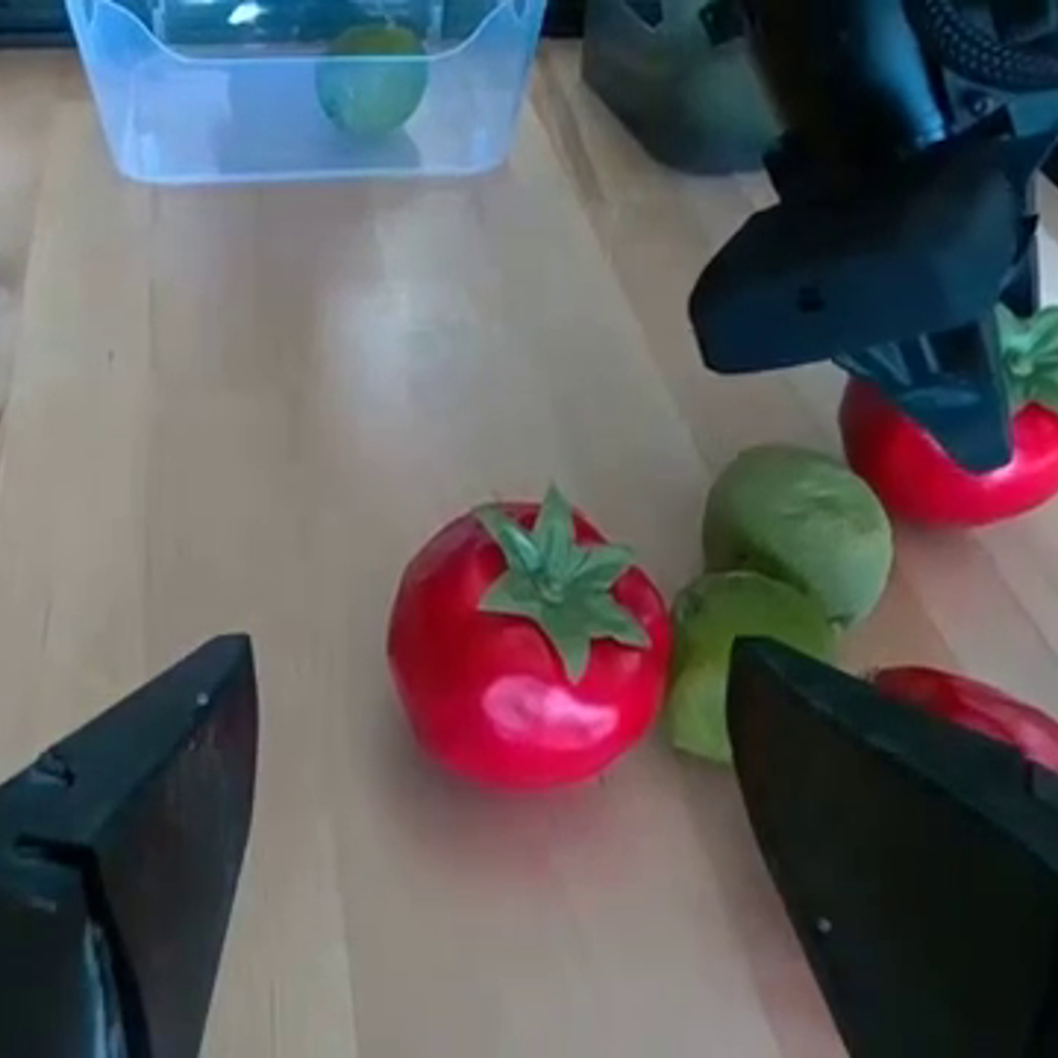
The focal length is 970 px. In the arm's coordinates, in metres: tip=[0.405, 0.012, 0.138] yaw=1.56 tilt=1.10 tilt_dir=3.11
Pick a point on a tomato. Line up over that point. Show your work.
Tomato: at (530, 618)
Spot straight below the gripper: (432, 1039)
Offset right in the image ≈ 0.018 m
Offset up in the image ≈ 0.067 m
Image right, in the arm's axes = (cos(yaw), sin(yaw)) = (cos(1.56), sin(1.56)) = (0.011, 1.000)
Image up, in the arm's axes = (-sin(yaw), cos(yaw)) = (-1.000, 0.011)
Move = offset right · image right + offset up · image up = 0.018 · (0.011, 1.000) + 0.067 · (-1.000, 0.011) = (-0.067, 0.019) m
New position = tip + move = (0.405, 0.012) + (-0.067, 0.019) = (0.338, 0.031) m
Distance to move = √((-0.067)² + 0.019²) = 0.070 m
Lined up already (within 0.02 m)? 0.070 ≥ 0.02, so no
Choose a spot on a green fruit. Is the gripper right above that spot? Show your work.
Green fruit: at (797, 527)
Spot straight below the gripper: (432, 1039)
Offset right in the image ≈ 0.101 m
Offset up in the image ≈ 0.120 m
Image right, in the arm's axes = (cos(yaw), sin(yaw)) = (cos(1.56), sin(1.56)) = (0.011, 1.000)
Image up, in the arm's axes = (-sin(yaw), cos(yaw)) = (-1.000, 0.011)
Move = offset right · image right + offset up · image up = 0.101 · (0.011, 1.000) + 0.120 · (-1.000, 0.011) = (-0.119, 0.102) m
New position = tip + move = (0.405, 0.012) + (-0.119, 0.102) = (0.286, 0.114) m
Distance to move = √((-0.119)² + 0.102²) = 0.157 m
Lined up (within 0.02 m)? 0.157 ≥ 0.02, so no
